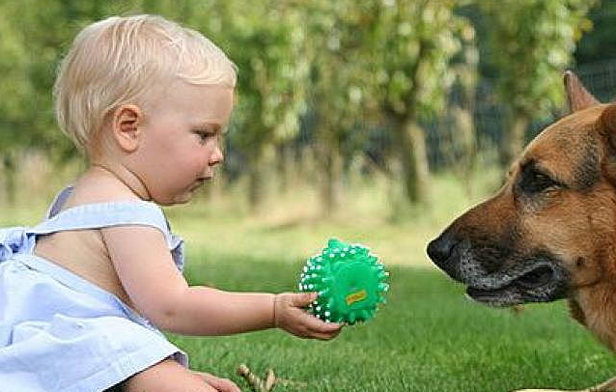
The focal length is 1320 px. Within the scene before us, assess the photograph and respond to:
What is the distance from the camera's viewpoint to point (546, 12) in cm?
1546

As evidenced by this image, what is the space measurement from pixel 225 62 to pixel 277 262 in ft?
23.9

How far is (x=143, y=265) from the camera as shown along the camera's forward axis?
13.7 ft

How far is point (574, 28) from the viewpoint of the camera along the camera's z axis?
15.7m

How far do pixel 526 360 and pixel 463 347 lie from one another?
573 mm

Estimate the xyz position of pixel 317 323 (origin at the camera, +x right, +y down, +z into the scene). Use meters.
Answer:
(0.03, 0.39, 4.05)

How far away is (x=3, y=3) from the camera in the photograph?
25.2m

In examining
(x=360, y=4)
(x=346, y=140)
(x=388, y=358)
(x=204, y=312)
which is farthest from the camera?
(x=346, y=140)

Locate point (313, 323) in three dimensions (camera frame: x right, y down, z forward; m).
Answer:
(0.02, 0.39, 4.05)

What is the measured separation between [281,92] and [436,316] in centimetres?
1210

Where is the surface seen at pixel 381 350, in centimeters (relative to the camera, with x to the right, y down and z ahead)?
(34, 71, 602)

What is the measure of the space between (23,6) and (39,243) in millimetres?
19899

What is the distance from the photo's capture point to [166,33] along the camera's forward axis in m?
4.41

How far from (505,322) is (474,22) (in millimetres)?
18499

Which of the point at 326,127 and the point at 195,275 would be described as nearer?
the point at 195,275

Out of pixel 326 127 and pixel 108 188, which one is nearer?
pixel 108 188

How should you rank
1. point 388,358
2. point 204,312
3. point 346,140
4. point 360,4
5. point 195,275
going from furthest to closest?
point 346,140, point 360,4, point 195,275, point 388,358, point 204,312

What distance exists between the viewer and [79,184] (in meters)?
4.41

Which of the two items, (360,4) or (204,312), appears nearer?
(204,312)

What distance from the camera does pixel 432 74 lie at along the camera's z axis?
54.0ft

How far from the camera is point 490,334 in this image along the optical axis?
660 cm

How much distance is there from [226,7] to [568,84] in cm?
1500

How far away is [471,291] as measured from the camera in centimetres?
450
